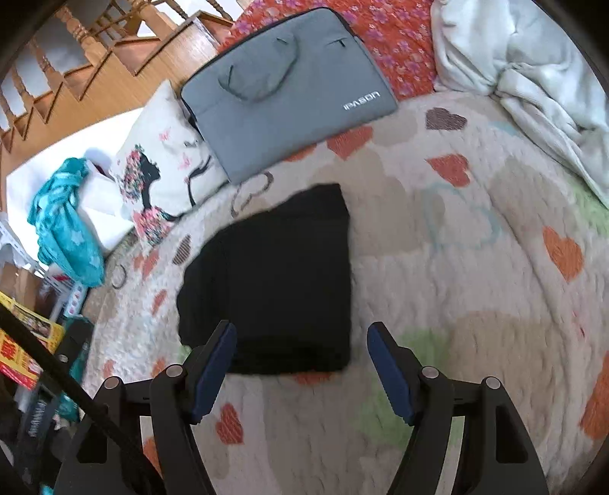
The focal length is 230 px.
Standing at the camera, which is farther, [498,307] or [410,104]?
[410,104]

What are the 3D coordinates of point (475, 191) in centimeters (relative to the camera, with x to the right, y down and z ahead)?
(19.5, -7.9, 20.0)

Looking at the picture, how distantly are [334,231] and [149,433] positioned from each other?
0.377m

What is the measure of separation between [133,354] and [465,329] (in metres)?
0.537

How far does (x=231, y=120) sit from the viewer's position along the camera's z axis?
403mm

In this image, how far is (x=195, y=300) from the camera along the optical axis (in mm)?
232

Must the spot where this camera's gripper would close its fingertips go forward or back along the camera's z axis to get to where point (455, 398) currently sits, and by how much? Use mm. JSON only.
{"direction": "back", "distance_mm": 70}

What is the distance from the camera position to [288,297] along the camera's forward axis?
179 mm

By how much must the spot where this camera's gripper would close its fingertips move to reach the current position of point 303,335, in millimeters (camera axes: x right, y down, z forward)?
(1, 13, 26)

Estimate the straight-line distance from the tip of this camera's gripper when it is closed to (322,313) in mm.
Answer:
35

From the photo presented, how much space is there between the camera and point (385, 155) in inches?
11.59

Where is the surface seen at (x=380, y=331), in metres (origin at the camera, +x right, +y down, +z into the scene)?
(0.036, 0.032, 0.099)

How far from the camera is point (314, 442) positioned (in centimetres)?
14.2

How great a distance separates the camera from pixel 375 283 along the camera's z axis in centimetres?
20.4

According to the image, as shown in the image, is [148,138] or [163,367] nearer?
[163,367]

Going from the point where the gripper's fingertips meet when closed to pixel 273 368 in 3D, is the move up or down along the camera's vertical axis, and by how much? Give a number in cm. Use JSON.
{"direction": "down", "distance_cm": 5.7}

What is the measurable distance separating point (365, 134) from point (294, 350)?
1.158 feet

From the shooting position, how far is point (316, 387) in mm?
173

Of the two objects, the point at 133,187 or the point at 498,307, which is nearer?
the point at 498,307

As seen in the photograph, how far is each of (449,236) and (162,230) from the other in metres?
0.624

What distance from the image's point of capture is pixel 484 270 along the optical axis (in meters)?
0.152

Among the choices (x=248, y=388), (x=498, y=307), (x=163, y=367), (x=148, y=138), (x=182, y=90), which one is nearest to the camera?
(x=498, y=307)

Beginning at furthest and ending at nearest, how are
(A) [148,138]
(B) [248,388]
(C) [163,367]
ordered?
(A) [148,138] > (C) [163,367] > (B) [248,388]

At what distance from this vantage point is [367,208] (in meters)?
0.261

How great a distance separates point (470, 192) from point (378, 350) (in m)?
0.222

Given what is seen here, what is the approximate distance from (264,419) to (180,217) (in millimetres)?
547

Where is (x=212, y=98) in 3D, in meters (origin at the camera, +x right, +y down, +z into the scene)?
(-0.184, -0.343, 0.376)
